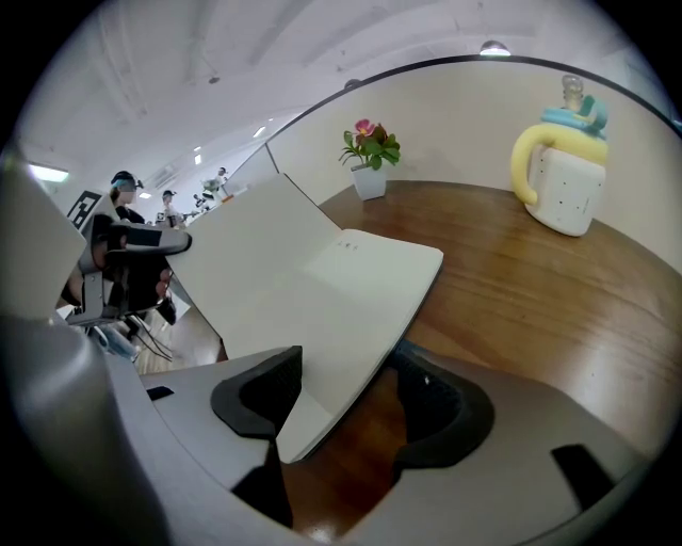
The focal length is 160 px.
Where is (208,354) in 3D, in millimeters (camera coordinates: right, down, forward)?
(-174, 104, 148)

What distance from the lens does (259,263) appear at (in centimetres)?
18.1

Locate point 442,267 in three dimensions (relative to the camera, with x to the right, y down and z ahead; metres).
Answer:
(0.095, -0.004, 0.150)

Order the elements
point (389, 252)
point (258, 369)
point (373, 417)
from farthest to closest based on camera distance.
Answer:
point (389, 252), point (373, 417), point (258, 369)

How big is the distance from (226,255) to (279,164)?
723 millimetres

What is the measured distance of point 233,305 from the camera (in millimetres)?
159

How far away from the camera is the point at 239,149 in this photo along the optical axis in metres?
2.997

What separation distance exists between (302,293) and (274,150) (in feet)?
2.638

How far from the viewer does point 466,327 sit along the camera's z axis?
103 millimetres

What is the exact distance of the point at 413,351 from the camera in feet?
0.268

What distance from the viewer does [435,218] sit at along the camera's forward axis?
216mm

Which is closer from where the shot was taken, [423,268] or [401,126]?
[423,268]

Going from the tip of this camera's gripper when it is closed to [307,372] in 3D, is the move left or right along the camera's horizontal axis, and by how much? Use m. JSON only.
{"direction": "left", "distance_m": 0.024}

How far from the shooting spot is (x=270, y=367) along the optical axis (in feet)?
0.212

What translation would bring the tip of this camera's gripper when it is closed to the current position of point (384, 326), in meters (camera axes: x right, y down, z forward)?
(0.033, -0.011, 0.009)

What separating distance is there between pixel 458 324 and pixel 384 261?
8.9cm

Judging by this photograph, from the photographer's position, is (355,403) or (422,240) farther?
(422,240)

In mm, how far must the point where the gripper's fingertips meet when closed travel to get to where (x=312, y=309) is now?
49

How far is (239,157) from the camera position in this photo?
10.156 feet

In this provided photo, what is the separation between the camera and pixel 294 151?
545 millimetres

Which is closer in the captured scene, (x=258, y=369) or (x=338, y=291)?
(x=258, y=369)

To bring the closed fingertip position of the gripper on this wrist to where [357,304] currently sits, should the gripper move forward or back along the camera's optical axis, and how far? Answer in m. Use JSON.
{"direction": "forward", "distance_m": 0.029}

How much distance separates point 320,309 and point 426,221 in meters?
0.190

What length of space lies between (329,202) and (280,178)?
0.181 metres

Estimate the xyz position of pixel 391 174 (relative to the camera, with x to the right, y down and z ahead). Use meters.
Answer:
(0.114, -0.259, 0.388)

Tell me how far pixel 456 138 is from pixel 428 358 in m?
0.389

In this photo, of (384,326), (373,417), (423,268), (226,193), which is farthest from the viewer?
(226,193)
